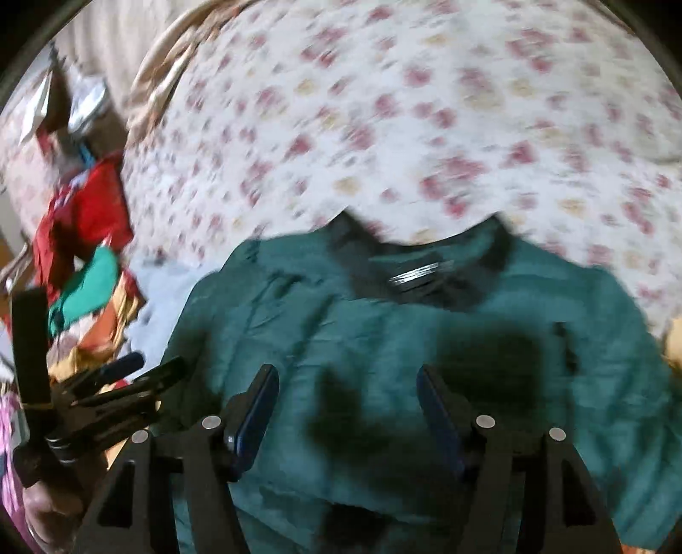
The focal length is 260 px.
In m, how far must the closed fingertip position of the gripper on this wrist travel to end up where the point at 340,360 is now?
0.084

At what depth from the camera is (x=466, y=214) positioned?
0.233 metres

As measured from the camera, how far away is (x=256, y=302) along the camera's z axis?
271 millimetres

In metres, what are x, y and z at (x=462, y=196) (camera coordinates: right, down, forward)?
(0.120, -0.107, 0.231)

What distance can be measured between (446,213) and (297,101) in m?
0.232

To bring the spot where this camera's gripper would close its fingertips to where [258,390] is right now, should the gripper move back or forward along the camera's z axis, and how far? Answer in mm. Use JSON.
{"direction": "back", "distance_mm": 38}

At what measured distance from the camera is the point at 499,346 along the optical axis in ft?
0.564

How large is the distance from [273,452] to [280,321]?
123 mm

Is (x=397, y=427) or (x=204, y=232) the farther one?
(x=204, y=232)

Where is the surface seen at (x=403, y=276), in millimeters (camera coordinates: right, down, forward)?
(51, -21, 218)

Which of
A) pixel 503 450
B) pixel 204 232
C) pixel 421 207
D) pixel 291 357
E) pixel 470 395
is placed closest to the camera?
pixel 503 450

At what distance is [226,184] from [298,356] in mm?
303

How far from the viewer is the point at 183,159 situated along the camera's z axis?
395mm

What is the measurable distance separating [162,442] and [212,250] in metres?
0.384

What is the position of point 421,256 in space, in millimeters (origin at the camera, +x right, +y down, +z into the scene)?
(68, -40, 221)

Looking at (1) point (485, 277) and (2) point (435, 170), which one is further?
(2) point (435, 170)

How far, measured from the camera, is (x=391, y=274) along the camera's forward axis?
0.222 meters

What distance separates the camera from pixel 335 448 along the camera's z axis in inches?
6.60

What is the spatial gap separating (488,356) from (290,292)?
0.187m

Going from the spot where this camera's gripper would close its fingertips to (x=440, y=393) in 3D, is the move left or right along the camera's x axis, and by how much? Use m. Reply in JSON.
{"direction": "right", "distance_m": 0.035}

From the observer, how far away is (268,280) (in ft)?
0.885

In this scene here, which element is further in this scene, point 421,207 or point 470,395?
point 421,207

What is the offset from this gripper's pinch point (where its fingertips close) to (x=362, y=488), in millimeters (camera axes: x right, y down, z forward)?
(11, 87, 13)

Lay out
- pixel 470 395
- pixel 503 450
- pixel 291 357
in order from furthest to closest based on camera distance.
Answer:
1. pixel 291 357
2. pixel 470 395
3. pixel 503 450

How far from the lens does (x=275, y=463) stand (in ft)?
0.553

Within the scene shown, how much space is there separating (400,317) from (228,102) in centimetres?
40.6

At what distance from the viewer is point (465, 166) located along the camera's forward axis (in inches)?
8.72
